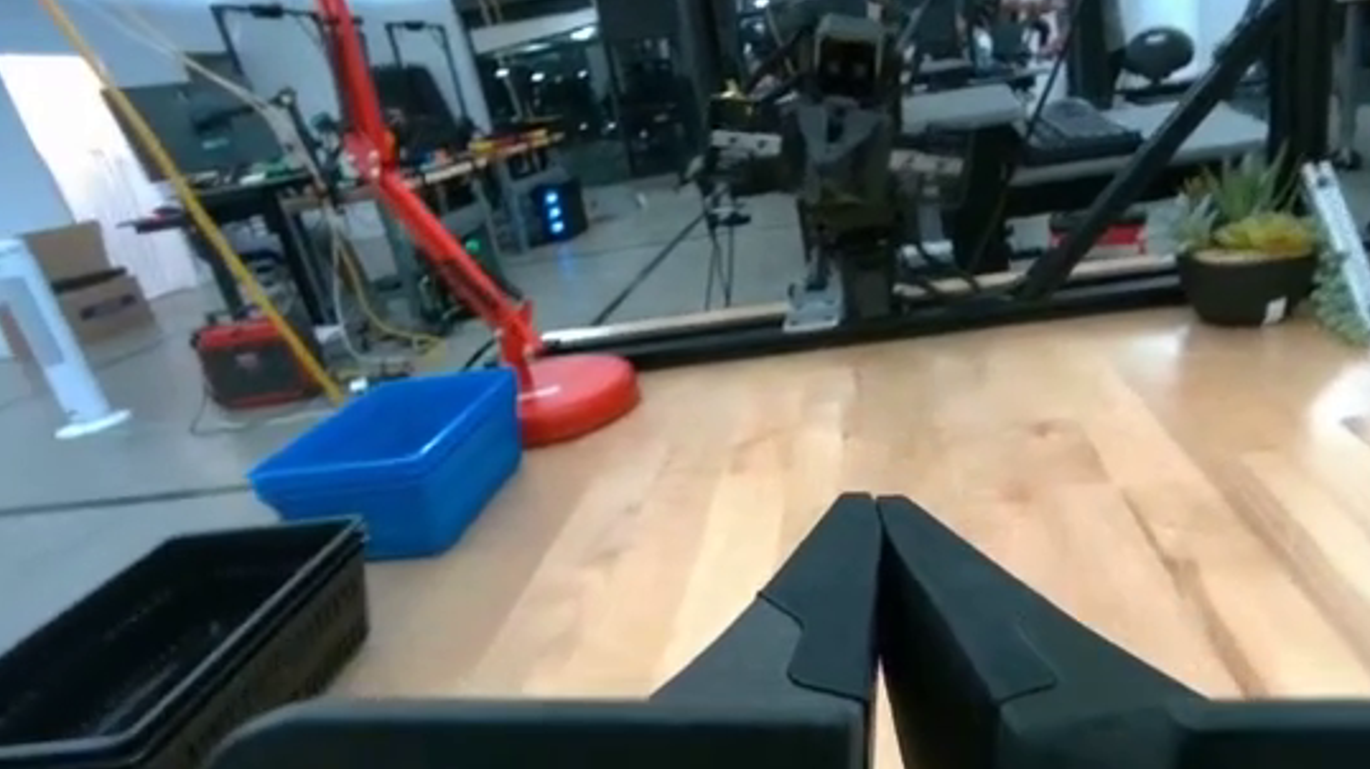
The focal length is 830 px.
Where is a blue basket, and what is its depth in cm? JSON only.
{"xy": [393, 485], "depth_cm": 47.3}
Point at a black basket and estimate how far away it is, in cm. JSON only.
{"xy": [105, 709], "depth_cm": 37.6}
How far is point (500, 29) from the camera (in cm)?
468.9
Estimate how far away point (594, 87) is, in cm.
485.6
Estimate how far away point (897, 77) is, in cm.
57.0
